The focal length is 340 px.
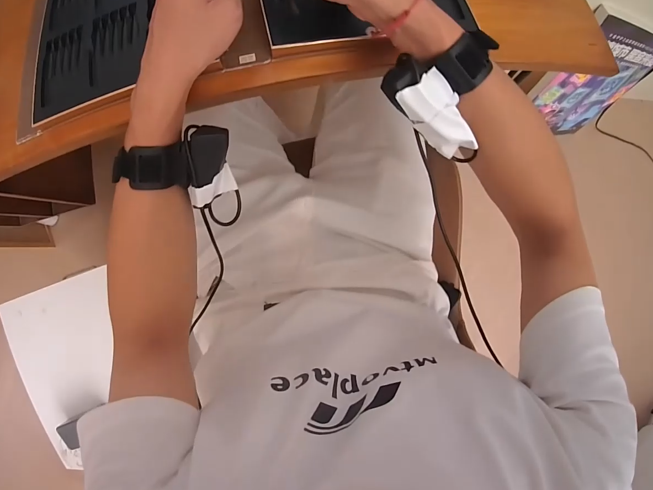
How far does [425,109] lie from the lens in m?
0.220

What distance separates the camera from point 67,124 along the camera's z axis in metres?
0.264

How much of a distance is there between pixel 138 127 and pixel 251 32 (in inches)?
5.75

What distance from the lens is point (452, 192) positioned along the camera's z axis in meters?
0.540

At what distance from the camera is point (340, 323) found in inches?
12.74

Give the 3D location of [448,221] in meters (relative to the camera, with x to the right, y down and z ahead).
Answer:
(0.208, -0.037, 0.549)

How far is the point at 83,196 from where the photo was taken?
1.517 ft

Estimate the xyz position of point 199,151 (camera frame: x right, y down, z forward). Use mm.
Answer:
(-100, -75, 250)

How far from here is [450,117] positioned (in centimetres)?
22.5

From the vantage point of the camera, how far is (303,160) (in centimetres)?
54.8

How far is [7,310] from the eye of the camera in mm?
447

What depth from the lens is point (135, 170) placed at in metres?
0.226

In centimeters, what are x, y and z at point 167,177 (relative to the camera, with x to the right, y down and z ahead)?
(-12.7, -5.4, 24.8)

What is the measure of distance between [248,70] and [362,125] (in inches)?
10.27
